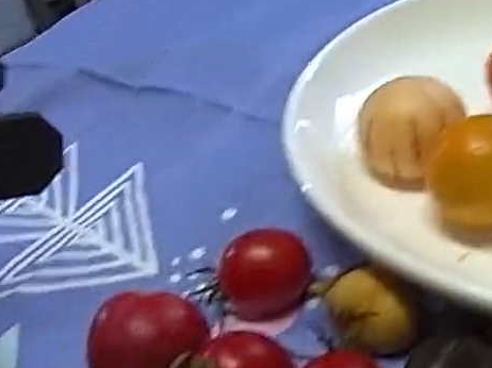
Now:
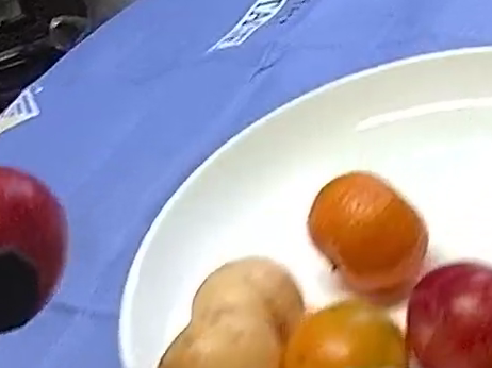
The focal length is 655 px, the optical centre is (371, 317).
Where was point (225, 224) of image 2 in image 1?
[398, 62]
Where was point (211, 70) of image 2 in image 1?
out of view
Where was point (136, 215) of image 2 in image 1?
[306, 47]
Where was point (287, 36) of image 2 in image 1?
out of view
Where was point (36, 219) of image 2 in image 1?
moved
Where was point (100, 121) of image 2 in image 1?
out of view
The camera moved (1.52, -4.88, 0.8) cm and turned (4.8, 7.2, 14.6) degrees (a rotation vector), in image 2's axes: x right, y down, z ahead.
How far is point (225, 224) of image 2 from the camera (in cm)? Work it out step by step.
Match in image 1: (398, 62)
Lens distortion: too large to triangulate
Estimated depth ≈ 29.4 cm
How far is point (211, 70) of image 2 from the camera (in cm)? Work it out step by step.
Match in image 1: out of view, so can't triangulate
Estimated depth ≈ 45.1 cm
